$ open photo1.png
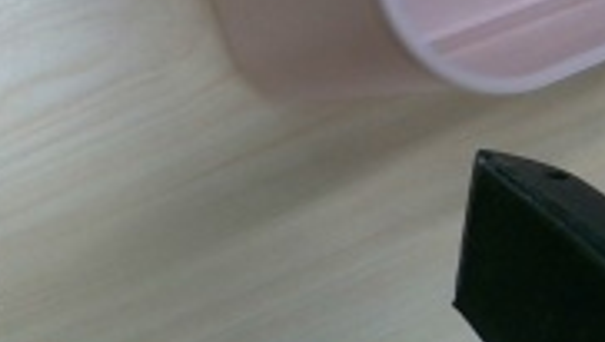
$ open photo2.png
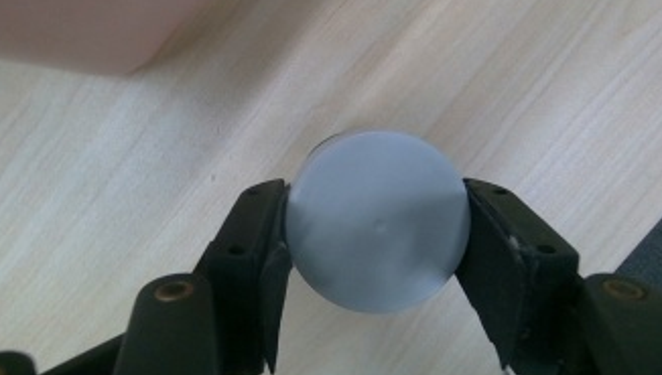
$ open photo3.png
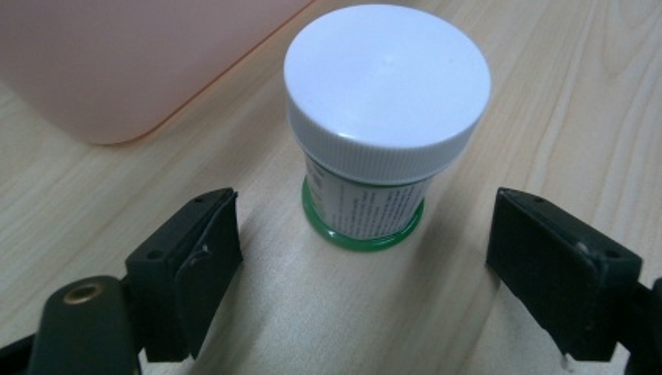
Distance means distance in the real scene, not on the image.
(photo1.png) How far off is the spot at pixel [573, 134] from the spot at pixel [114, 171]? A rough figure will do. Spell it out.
One hundred eighty-one millimetres

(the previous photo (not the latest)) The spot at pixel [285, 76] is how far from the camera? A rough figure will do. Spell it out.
One hundred sixty-eight millimetres

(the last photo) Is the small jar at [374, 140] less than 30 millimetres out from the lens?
No

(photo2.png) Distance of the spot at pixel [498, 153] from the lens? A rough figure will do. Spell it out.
One hundred eighty-two millimetres

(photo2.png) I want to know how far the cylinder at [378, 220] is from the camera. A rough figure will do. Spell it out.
Ninety-four millimetres

